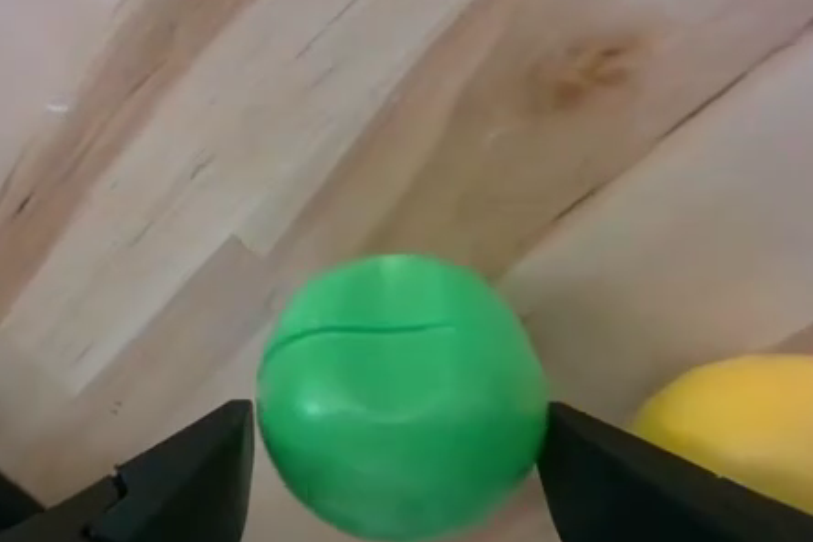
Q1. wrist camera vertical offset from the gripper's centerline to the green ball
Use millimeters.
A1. Up: 16mm

